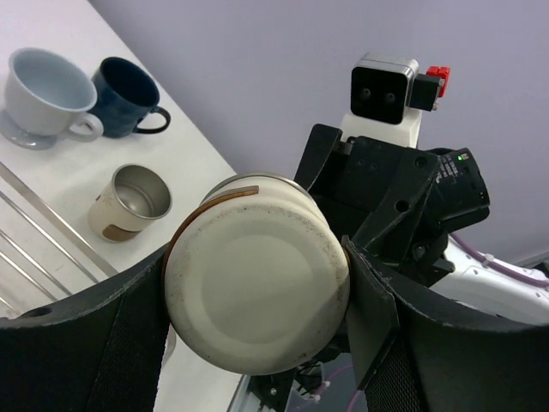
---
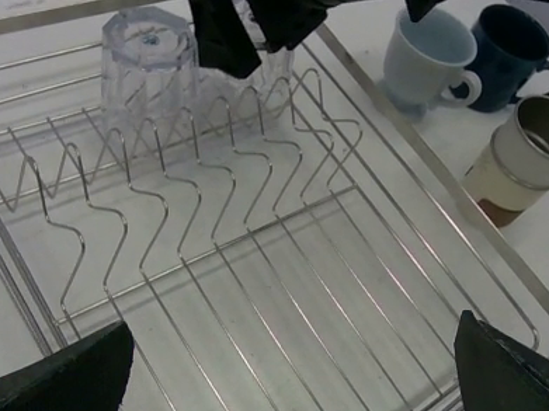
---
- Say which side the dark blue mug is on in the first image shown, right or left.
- Left
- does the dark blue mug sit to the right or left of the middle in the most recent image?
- Right
